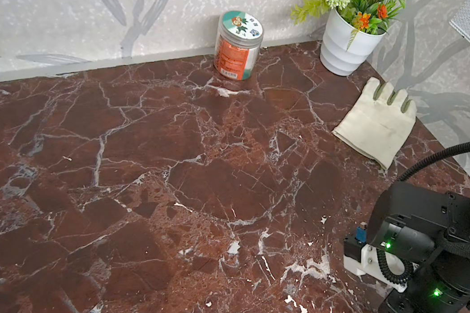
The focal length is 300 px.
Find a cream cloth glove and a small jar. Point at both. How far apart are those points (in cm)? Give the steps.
Cream cloth glove: pixel (376, 126), depth ≈ 65.2 cm
Small jar: pixel (238, 29), depth ≈ 54.3 cm
Gap across the image ≈ 31.9 cm
Depth gap = 65.2 - 54.3 = 10.9 cm
Straight-line distance = √(gap across the image² + depth gap²) = √(31.9² + 10.9²) = 33.7 cm
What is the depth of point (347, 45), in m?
0.647
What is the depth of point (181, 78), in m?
0.560
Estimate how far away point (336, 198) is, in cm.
52.8
